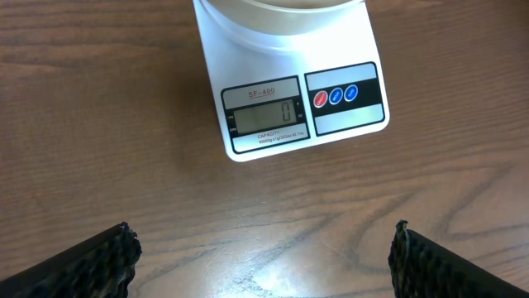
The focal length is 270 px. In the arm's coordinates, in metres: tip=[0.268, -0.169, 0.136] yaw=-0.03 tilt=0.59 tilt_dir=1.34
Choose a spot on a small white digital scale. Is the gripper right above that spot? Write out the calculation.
Small white digital scale: at (298, 87)
Where the gripper would land: (243, 206)
Offset right in the image ≈ 0.044 m
Offset up in the image ≈ 0.101 m
Image right, in the arm's axes = (cos(yaw), sin(yaw)) = (cos(-0.03), sin(-0.03)) = (1.000, -0.030)
Image up, in the arm's axes = (-sin(yaw), cos(yaw)) = (0.030, 1.000)
Move = offset right × image right + offset up × image up = 0.044 × (1.000, -0.030) + 0.101 × (0.030, 1.000) = (0.047, 0.100) m
Target = tip + move = (0.268, -0.169) + (0.047, 0.100) = (0.315, -0.069) m
Length of the move = √(0.047² + 0.100²) = 0.110 m
Lined up (within 0.02 m)? 0.110 ≥ 0.02, so no
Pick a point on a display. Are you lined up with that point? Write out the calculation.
Display: at (267, 116)
Where the gripper would land: (243, 206)
Offset right in the image ≈ 0.018 m
Offset up in the image ≈ 0.076 m
Image right, in the arm's axes = (cos(yaw), sin(yaw)) = (cos(-0.03), sin(-0.03)) = (1.000, -0.030)
Image up, in the arm's axes = (-sin(yaw), cos(yaw)) = (0.030, 1.000)
Move = offset right × image right + offset up × image up = 0.018 × (1.000, -0.030) + 0.076 × (0.030, 1.000) = (0.020, 0.075) m
Target = tip + move = (0.268, -0.169) + (0.020, 0.075) = (0.288, -0.094) m
Length of the move = √(0.020² + 0.075²) = 0.078 m
Lined up (within 0.02 m)? 0.078 ≥ 0.02, so no
